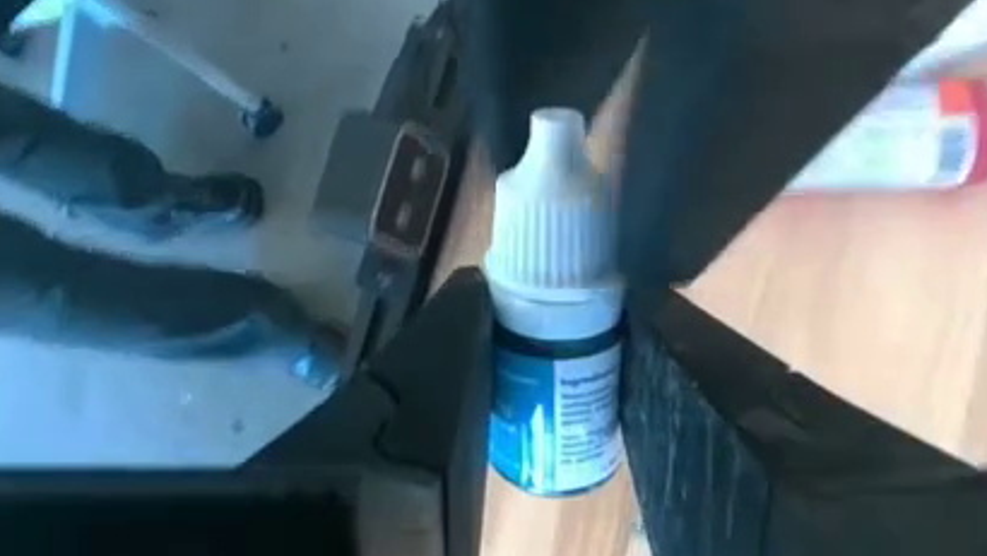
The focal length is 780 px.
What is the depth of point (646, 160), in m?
0.074
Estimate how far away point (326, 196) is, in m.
0.273
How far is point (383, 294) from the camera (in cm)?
31.4
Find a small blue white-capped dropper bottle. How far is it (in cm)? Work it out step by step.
Position in the image: (554, 427)
Opposite edges: (549, 109), (559, 494)
Apparent size = √((559 − 549)² + (494 − 109)²) = 385 px
True size ≈ 4.5 cm
Depth = focal length × true size / apparent size = 780 × 4.5 / 385 = 9.1 cm
